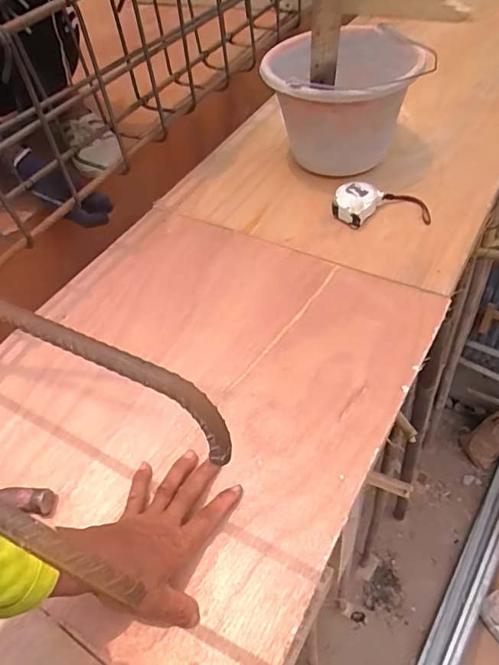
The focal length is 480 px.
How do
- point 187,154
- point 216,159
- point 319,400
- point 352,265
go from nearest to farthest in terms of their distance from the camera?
point 319,400 → point 352,265 → point 216,159 → point 187,154

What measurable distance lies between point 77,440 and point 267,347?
0.250 meters

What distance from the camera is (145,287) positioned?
2.310 feet

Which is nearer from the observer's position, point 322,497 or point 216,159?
point 322,497

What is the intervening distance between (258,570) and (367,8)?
4.760ft

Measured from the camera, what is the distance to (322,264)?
70.7cm

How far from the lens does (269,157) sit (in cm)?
90.1

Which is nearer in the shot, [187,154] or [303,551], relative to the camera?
[303,551]

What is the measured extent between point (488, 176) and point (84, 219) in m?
0.685

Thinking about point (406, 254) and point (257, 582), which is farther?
point (406, 254)

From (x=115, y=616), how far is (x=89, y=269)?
494 mm

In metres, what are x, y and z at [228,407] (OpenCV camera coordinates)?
(-0.024, 0.087, 0.556)

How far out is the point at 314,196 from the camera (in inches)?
31.81

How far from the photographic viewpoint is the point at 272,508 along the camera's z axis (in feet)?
1.580

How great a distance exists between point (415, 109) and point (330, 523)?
86.5 cm

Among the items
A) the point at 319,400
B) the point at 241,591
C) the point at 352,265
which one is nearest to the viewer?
the point at 241,591

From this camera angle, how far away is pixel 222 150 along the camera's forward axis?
93.1 cm

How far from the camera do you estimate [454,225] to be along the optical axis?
724 mm

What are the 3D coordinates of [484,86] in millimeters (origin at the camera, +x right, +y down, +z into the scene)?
(503, -526, 1028)

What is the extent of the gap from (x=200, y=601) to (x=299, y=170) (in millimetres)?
691

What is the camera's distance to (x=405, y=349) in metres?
0.588

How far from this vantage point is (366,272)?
0.688m

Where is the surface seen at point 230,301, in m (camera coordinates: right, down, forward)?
(-0.026, -0.043, 0.664)
